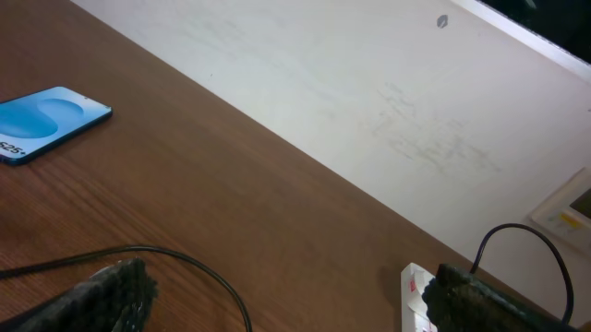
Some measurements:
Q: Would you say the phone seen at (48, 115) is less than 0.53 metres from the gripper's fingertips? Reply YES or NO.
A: YES
